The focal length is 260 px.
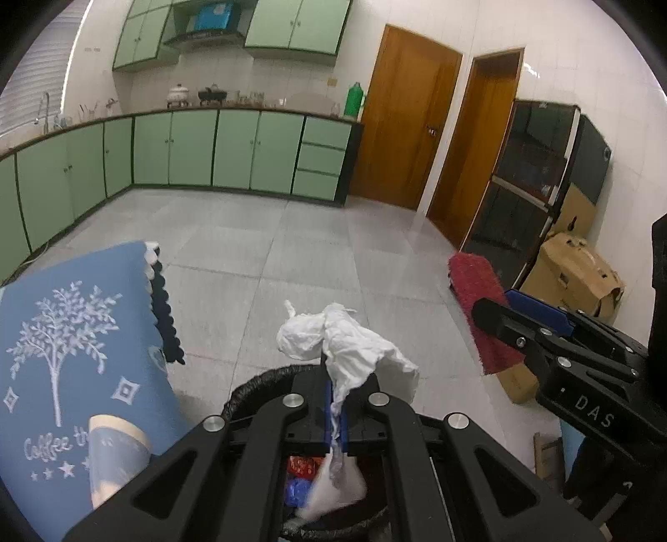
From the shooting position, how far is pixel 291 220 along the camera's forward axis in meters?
1.730

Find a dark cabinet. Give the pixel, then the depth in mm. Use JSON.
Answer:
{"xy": [537, 179], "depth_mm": 826}

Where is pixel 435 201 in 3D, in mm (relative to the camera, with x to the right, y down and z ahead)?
(1099, -886, 2510)

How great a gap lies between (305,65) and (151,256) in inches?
97.07

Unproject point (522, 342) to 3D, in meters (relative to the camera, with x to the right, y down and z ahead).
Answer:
(0.088, 0.028, 0.093)

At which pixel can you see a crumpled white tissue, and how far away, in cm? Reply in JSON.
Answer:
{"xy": [346, 342], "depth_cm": 9.6}

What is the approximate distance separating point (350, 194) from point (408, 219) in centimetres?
67.4

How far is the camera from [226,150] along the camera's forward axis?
1.756 meters

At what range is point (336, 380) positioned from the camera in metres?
0.089

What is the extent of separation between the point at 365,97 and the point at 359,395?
8.751 ft

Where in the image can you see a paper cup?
(117,455)

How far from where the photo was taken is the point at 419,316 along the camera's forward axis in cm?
116.5

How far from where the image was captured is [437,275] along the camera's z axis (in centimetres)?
154.4

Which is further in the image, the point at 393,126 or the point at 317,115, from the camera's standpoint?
the point at 393,126

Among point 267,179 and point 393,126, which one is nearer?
point 267,179

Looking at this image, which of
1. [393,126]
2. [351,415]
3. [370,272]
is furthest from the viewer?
[393,126]

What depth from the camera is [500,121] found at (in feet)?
5.284

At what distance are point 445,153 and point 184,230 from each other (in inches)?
97.21

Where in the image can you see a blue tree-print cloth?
[71,359]

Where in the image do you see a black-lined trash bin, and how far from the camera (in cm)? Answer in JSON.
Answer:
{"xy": [250, 386], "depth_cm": 41.0}

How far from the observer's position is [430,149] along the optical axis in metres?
2.315

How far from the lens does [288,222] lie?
5.596 feet
